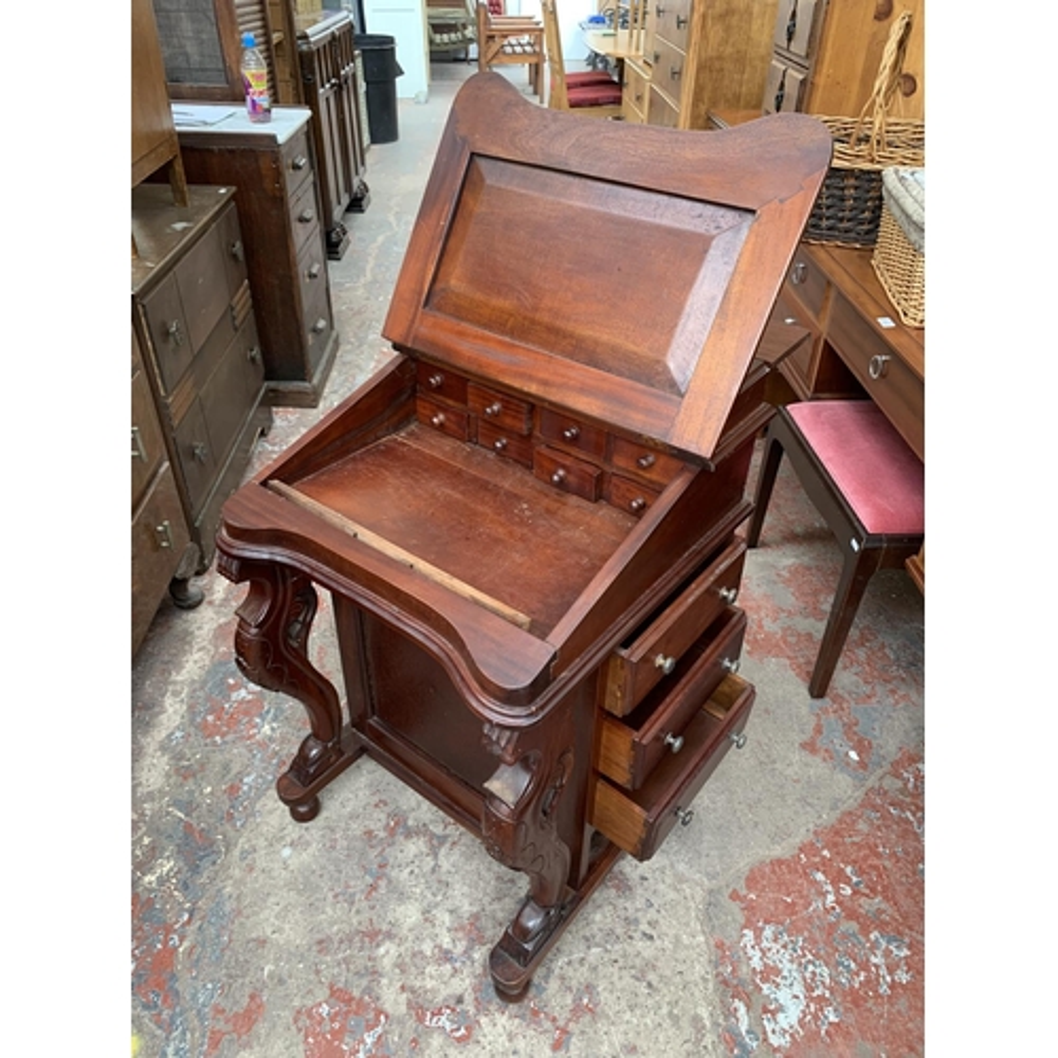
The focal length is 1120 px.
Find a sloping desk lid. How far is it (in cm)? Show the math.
Pixel: (604, 257)
Endpoints: (405, 261), (790, 257)
Span in pixels = √((790 - 405)² + (261 - 257)²) = 385 px
Real span ≈ 51.6 cm
Depth = focal length × real span / span in pixels = 1120 × 51.6 / 385 = 150.1 cm
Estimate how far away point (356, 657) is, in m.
1.953
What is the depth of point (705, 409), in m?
1.422
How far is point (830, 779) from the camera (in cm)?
211.8
